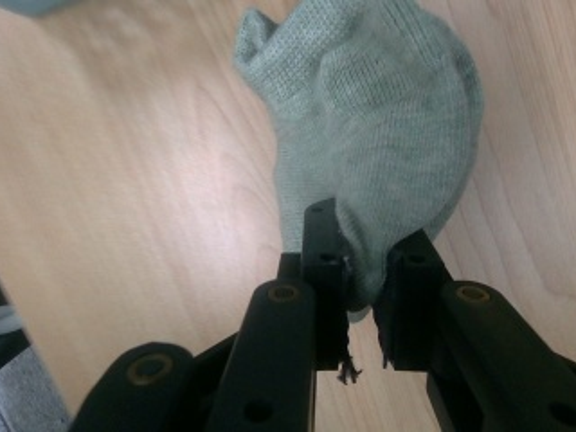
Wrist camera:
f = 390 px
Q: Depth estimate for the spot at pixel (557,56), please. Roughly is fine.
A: Close to 16 cm.
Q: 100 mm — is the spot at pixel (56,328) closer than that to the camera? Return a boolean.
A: False
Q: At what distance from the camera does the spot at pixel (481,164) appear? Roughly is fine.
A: 17 cm from the camera.
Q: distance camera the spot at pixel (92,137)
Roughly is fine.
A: The spot at pixel (92,137) sits about 18 cm away.
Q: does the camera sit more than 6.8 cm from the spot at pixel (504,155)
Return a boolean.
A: True
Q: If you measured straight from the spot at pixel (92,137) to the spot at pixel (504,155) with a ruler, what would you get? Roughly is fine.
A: About 19 cm.
